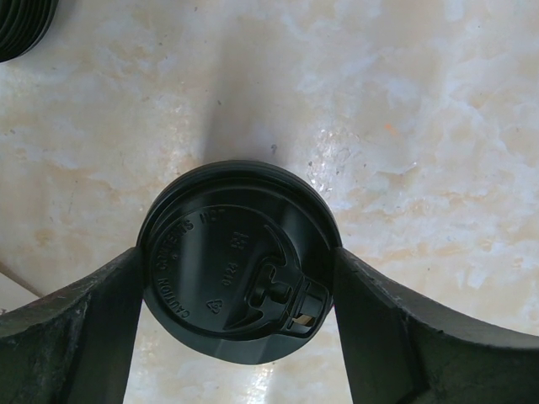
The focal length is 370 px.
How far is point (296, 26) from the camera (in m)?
0.213
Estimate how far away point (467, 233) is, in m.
0.254
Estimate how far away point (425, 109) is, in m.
0.228
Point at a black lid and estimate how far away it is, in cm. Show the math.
Location: (240, 237)
Opposite edges: (223, 360), (250, 161)
Span in the image = sqrt((250 - 223)**2 + (360 - 161)**2) = 201 px
Actual span ~ 8.3 cm
Depth = focal length * actual span / span in the image = 370 * 8.3 / 201 = 15.3 cm
